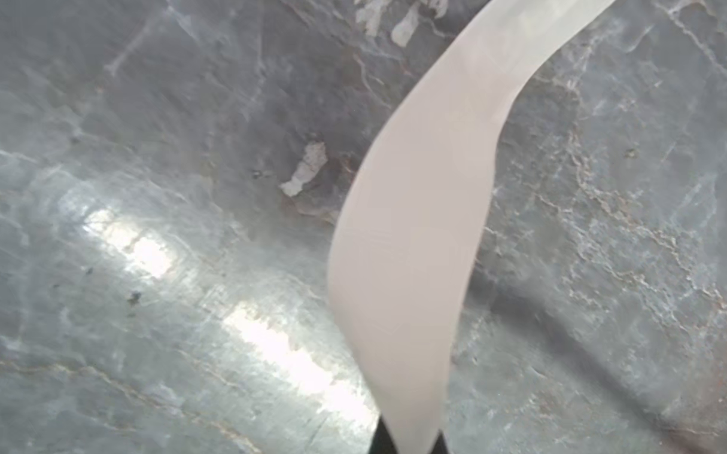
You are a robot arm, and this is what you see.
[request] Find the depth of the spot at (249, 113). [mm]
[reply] The depth is 113 millimetres.
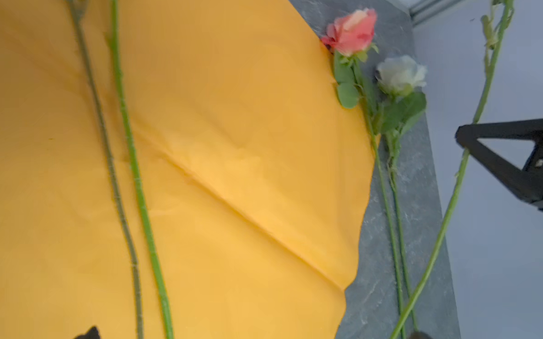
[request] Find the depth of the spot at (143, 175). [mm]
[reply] The depth is 256 millimetres.
